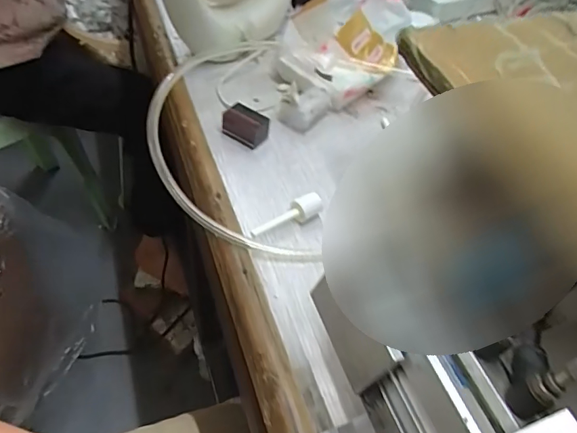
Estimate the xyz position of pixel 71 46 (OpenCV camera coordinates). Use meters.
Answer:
(-0.382, -0.300, 0.807)

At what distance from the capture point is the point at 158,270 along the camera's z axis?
1.00 m

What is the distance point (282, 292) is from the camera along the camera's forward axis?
0.33 metres

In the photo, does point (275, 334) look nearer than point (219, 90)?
Yes

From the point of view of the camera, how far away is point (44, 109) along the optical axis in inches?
31.64

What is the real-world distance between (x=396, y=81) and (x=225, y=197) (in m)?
0.25

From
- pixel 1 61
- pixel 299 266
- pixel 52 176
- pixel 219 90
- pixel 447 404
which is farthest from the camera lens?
pixel 52 176

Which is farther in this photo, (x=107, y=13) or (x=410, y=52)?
(x=107, y=13)

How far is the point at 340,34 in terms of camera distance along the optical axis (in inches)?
19.10

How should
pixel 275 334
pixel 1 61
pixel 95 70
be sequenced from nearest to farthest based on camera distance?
pixel 275 334 < pixel 1 61 < pixel 95 70

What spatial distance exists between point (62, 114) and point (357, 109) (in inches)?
23.28

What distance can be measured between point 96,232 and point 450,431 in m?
1.19

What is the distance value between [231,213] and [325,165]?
0.327 feet

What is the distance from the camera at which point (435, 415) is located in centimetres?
19.5

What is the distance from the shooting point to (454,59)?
0.29 metres

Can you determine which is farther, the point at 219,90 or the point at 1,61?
the point at 1,61

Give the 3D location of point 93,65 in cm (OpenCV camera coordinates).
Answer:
(-34.6, -26.7, 81.1)

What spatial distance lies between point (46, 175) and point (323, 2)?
3.751 feet

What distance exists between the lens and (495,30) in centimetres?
30.8

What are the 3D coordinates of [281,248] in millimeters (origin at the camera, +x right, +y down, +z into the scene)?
(-5, 24, 347)

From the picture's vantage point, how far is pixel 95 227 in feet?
3.99

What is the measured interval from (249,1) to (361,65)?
0.15m

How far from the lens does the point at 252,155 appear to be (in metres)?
0.42
